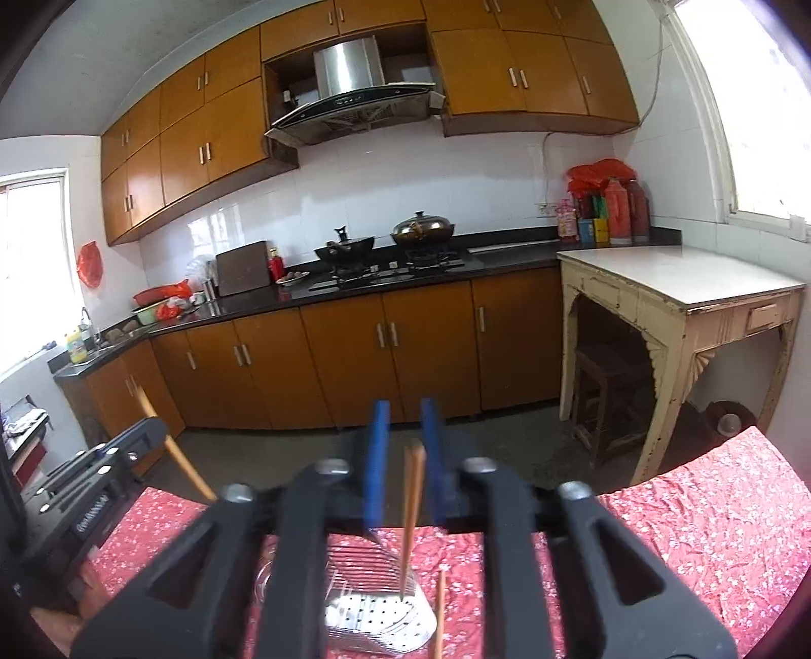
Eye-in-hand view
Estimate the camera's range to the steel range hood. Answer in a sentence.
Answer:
The camera sees the steel range hood at a depth of 3.7ft.
